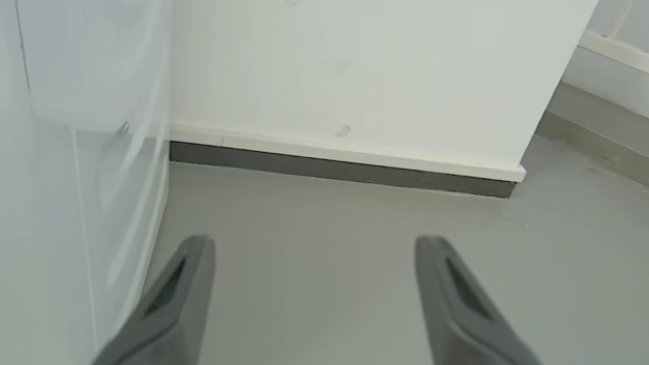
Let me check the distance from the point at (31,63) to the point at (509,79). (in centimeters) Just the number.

86.8

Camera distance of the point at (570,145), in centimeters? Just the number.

141.2

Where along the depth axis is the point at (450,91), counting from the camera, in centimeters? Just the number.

96.1

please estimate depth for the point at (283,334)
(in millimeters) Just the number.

688

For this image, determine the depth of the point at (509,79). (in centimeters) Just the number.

96.1

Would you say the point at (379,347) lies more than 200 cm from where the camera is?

Nope.

